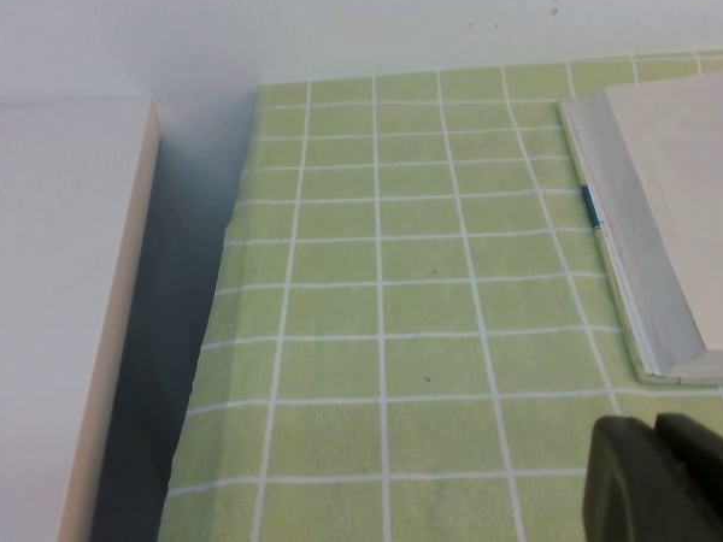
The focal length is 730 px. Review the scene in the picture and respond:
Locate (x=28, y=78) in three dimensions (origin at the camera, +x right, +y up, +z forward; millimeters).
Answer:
(-252, 146, 558)

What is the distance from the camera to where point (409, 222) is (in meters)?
0.420

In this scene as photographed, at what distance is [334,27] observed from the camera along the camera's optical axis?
54.9 cm

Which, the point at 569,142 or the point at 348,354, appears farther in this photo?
the point at 569,142

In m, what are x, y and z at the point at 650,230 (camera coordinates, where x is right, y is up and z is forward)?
(0.153, 0.021, 0.389)

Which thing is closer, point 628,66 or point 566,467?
point 566,467

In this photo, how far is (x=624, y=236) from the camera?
393 millimetres

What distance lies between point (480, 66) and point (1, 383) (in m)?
0.415

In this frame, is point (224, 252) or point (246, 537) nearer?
point (246, 537)

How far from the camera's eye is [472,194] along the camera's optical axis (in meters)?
0.441

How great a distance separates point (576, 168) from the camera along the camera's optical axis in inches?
18.02

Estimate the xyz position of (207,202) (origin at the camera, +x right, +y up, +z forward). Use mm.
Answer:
(-135, 60, 643)

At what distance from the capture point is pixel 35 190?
0.476 meters

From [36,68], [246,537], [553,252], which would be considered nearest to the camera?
[246,537]

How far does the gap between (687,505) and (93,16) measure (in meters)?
0.544

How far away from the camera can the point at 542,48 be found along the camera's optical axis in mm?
575

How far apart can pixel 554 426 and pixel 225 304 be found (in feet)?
0.563

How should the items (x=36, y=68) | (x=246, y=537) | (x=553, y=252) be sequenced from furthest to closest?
(x=36, y=68)
(x=553, y=252)
(x=246, y=537)

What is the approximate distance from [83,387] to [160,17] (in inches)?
12.21

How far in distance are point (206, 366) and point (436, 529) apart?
13.2 cm

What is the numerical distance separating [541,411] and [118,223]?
0.906ft

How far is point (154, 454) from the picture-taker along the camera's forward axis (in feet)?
2.686

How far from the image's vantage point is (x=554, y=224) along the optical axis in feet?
1.349
